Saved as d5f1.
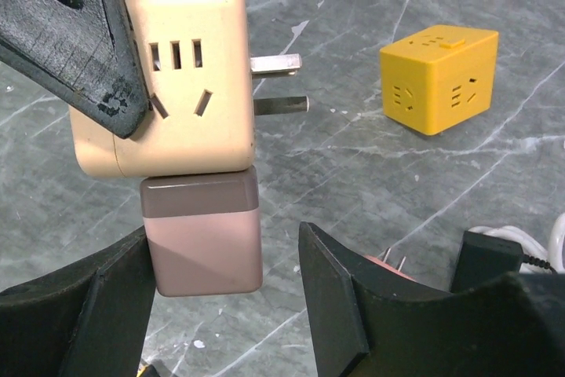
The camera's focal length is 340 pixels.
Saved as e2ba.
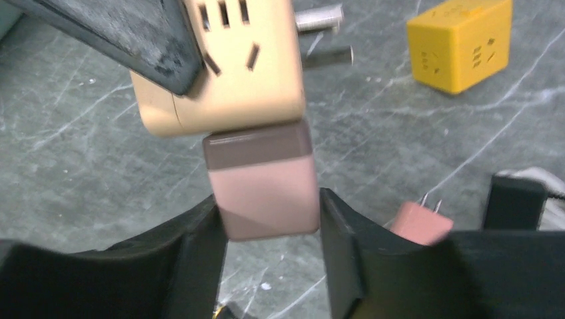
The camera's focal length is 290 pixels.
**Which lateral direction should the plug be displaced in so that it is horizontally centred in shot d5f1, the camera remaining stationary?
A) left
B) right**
B)

